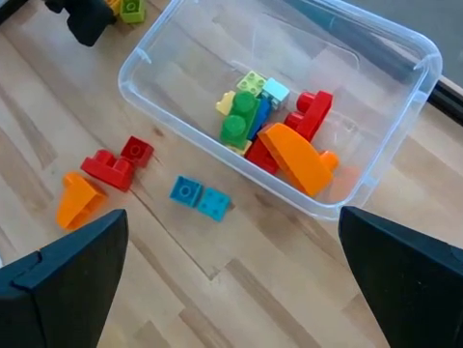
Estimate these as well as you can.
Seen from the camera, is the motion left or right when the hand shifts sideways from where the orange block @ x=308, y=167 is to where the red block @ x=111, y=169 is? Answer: left
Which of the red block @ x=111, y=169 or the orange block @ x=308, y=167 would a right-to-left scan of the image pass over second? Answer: the red block
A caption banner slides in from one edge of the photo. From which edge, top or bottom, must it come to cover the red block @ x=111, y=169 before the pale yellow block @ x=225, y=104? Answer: bottom
